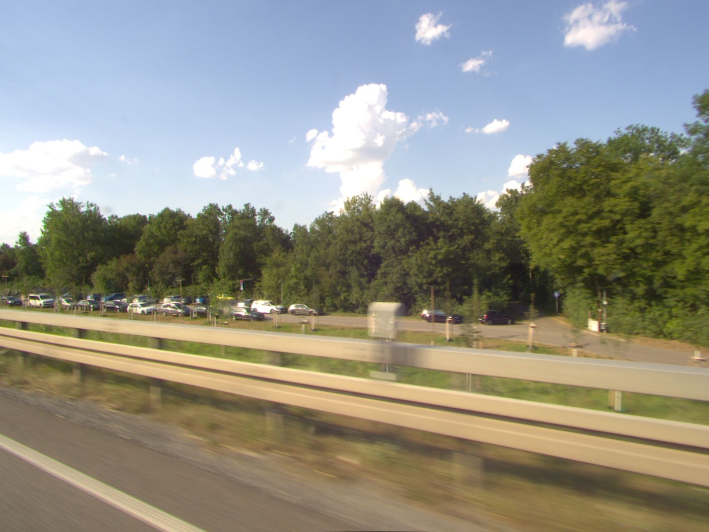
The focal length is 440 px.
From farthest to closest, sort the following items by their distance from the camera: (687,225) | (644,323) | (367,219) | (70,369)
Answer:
(367,219), (644,323), (687,225), (70,369)

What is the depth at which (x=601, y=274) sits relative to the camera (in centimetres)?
3740

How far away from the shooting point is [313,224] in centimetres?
6901

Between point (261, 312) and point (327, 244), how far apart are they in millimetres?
21178

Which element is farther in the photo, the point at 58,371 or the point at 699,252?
the point at 699,252

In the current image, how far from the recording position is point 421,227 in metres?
52.2

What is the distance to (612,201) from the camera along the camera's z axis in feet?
116

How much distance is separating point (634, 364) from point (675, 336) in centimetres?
753

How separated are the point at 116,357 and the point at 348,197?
7239cm

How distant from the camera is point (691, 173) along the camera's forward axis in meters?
32.2

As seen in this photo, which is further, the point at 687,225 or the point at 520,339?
the point at 520,339

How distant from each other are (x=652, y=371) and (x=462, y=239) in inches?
1125

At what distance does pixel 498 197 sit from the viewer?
77241mm

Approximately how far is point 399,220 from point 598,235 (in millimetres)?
21058

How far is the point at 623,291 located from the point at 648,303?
2.01 meters

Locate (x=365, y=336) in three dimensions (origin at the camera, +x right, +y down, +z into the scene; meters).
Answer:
(0.10, 0.58, 3.70)

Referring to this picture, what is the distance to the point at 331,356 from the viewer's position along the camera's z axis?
27422mm

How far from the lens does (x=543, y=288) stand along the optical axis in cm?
5966

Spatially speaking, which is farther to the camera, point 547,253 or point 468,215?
point 468,215

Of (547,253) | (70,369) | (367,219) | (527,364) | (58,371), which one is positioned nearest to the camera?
(58,371)

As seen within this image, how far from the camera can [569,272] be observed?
39.1 m

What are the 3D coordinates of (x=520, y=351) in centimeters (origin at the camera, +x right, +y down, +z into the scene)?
(1276, 627, 3253)

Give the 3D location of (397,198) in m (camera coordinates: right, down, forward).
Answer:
(5.16, -7.71, 51.48)
